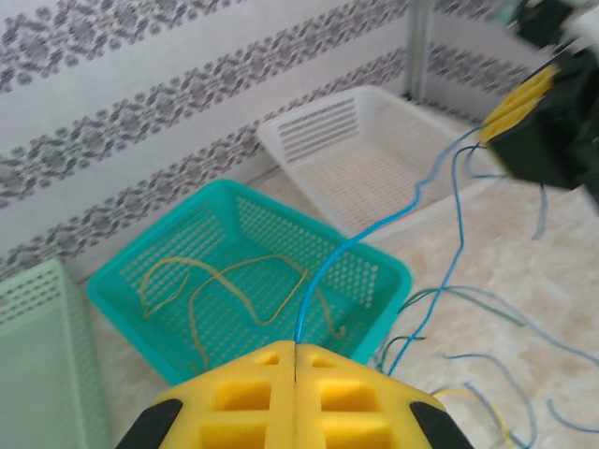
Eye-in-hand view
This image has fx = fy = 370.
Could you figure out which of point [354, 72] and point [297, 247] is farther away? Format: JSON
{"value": "point [354, 72]"}
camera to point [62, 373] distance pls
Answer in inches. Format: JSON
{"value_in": 20.1}
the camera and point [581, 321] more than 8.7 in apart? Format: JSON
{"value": true}
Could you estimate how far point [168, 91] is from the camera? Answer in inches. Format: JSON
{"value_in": 22.4}
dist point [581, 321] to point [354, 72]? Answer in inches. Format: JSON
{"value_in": 23.7}
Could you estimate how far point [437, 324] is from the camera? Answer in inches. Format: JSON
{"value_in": 19.0}
